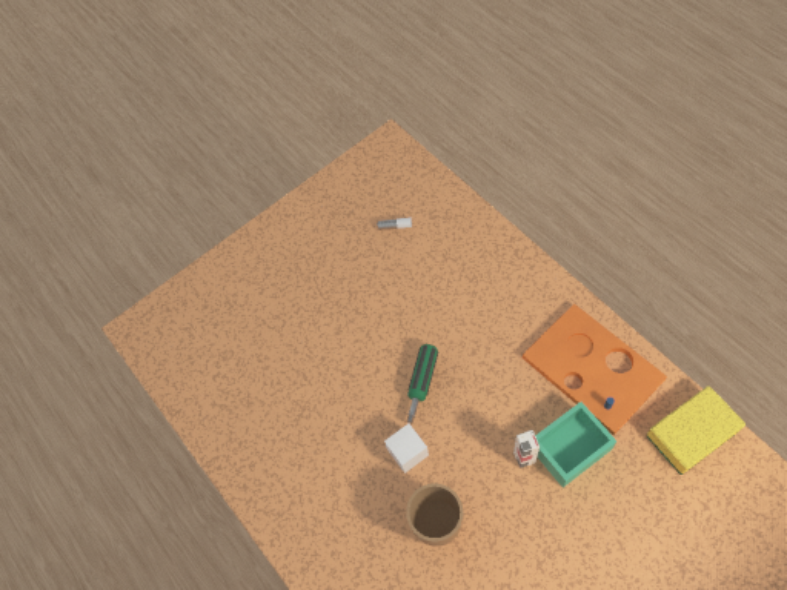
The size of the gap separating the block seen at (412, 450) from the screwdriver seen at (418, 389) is 0.8 cm.
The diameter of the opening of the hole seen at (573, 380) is 2.5 cm.
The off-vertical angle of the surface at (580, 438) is 90°.
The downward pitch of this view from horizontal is 62°.
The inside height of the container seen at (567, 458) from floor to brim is 3.1 cm.
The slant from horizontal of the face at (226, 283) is 0°.
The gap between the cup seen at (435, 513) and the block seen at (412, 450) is 4.1 cm.
